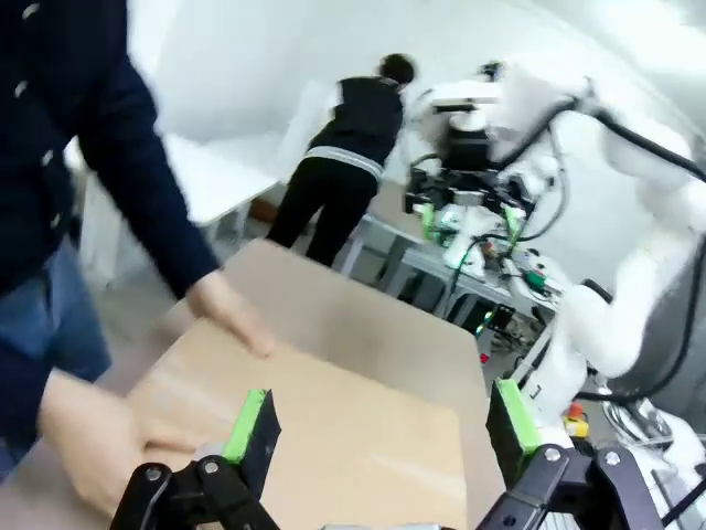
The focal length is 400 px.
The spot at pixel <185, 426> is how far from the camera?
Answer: Around 320 mm.
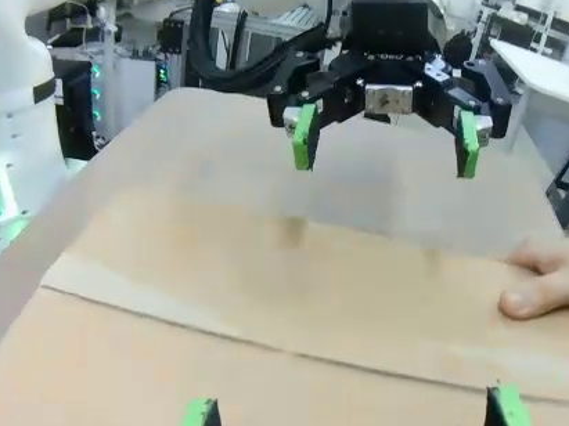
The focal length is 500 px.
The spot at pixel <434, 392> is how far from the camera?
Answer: Around 220 mm.
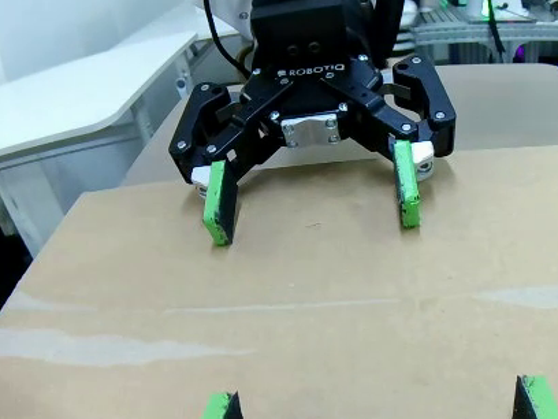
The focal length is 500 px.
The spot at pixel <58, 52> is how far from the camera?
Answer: Around 1693 mm.
